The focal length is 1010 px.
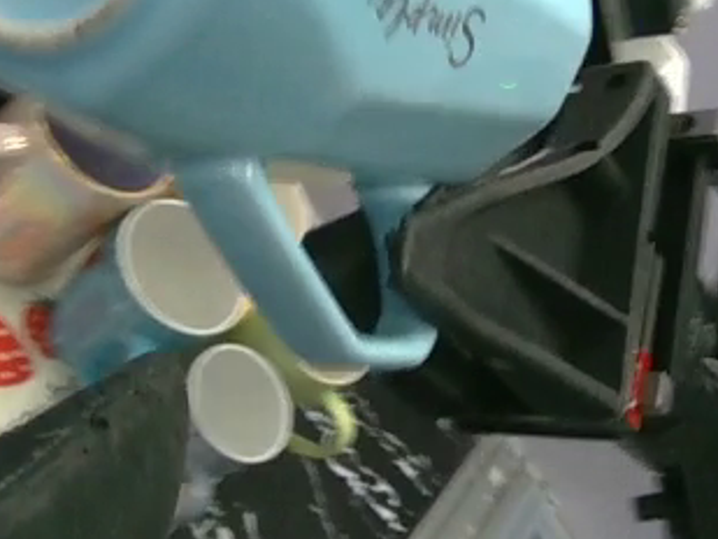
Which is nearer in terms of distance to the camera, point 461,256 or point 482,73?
point 482,73

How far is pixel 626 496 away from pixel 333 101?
2.589 ft

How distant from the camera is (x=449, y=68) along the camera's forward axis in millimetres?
164

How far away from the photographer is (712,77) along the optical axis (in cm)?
69.5

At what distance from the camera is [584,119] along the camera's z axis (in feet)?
0.852

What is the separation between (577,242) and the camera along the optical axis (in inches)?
9.98

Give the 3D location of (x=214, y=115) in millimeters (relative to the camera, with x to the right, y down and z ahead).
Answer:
(-20, -22, 143)

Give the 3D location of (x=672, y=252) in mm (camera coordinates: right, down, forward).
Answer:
(85, -5, 264)

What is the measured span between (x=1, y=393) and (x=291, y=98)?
47.5 centimetres

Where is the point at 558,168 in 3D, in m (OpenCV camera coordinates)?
(0.048, -0.024, 0.237)

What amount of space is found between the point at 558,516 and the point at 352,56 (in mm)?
822

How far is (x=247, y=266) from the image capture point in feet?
0.552

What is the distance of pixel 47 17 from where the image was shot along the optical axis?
132mm

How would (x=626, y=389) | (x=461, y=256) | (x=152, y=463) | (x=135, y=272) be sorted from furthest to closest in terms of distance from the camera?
(x=135, y=272)
(x=626, y=389)
(x=461, y=256)
(x=152, y=463)

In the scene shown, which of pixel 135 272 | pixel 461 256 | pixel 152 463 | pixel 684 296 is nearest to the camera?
pixel 152 463

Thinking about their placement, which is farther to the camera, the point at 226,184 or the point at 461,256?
the point at 461,256

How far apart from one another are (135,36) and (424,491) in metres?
0.700

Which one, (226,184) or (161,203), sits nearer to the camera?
(226,184)

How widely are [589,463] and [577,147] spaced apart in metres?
0.674

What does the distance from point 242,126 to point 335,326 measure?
0.049m

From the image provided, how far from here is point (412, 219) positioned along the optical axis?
19.6cm

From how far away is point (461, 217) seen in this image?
20.9cm

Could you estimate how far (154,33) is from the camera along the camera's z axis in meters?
0.129
